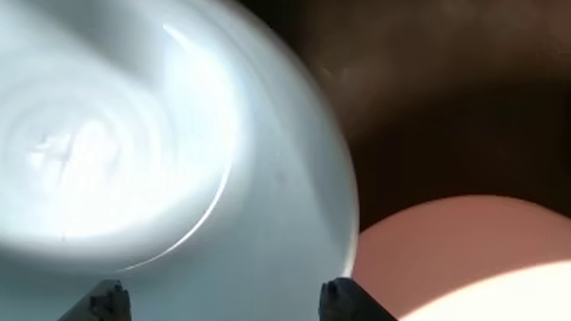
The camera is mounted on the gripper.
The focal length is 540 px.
**Question:** More than 6 centimetres between the camera and the spot at <390, 5>? Write 1 for yes and 0 for no.
**Answer:** 1

**Question:** please estimate depth for the spot at <397, 178>
Write numbers in words.
**Answer:** sixteen centimetres

**Question:** How far back from the lens is the spot at <543, 69>? Write numbers in words.
**Answer:** fifteen centimetres

**Question:** closest to cam between the spot at <35, 306> and the spot at <415, 208>?
**Answer:** the spot at <35, 306>

**Question:** Would you say the spot at <385, 238> lies more than 20 centimetres from where the camera is? Write 1 for yes and 0 for no.
**Answer:** 0

